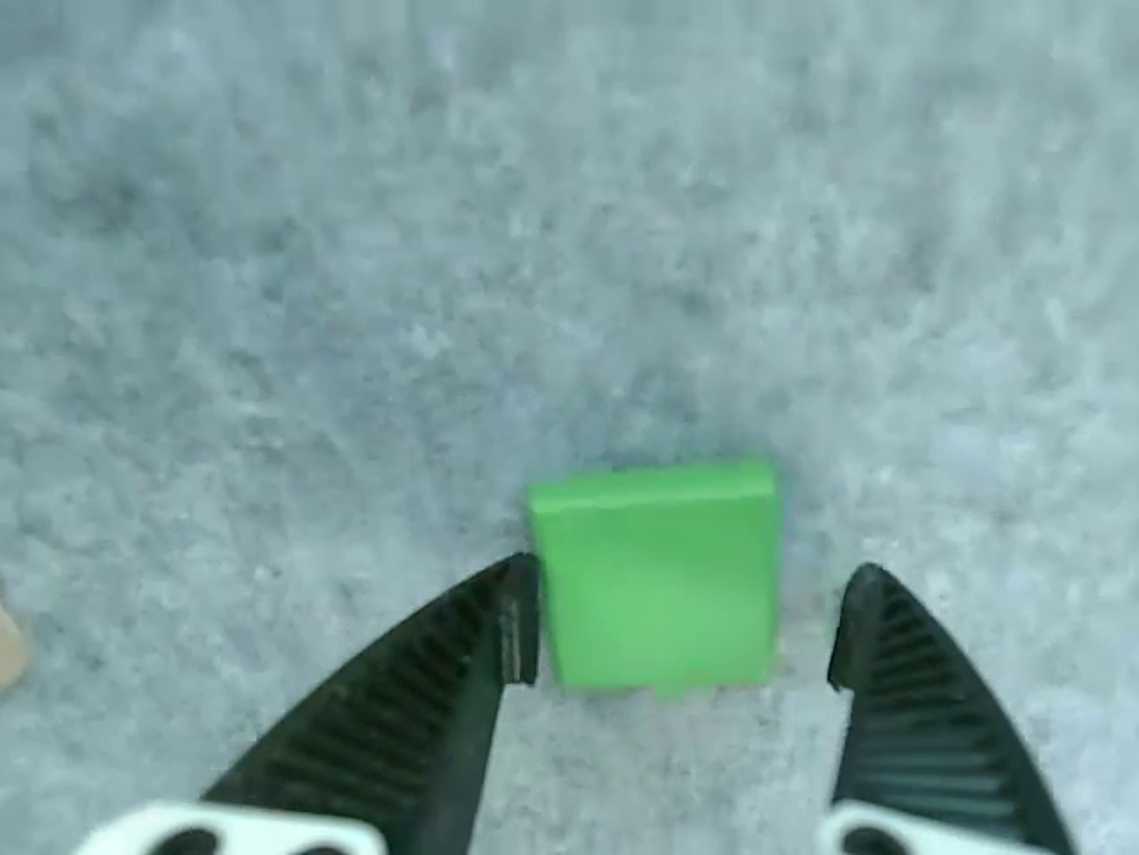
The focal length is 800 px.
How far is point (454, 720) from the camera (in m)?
0.091
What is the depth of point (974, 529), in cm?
12.2
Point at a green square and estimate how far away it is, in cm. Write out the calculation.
Location: (659, 569)
Endpoints: (543, 589), (777, 569)
Size in the image = √((777 − 543)² + (589 − 569)²) = 235 px
Real size ≈ 3.4 cm
Depth = focal length × real size ÷ size in the image = 800 × 3.4 ÷ 235 = 11.6 cm
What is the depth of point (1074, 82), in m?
0.095
